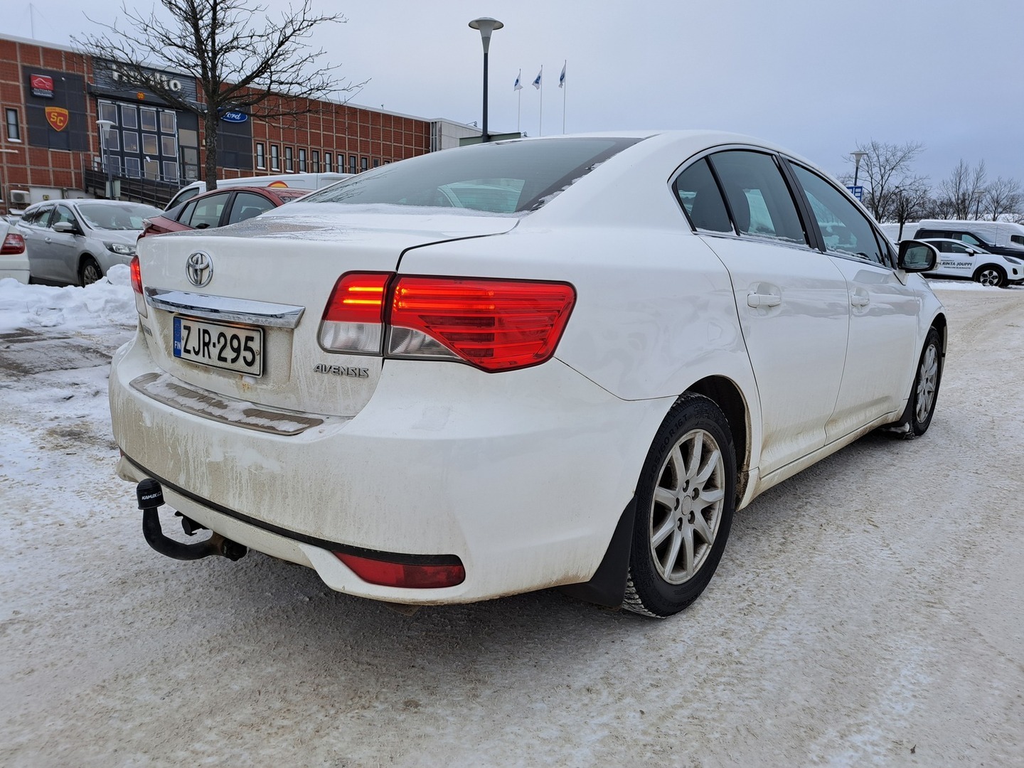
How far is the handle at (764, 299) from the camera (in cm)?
205.5
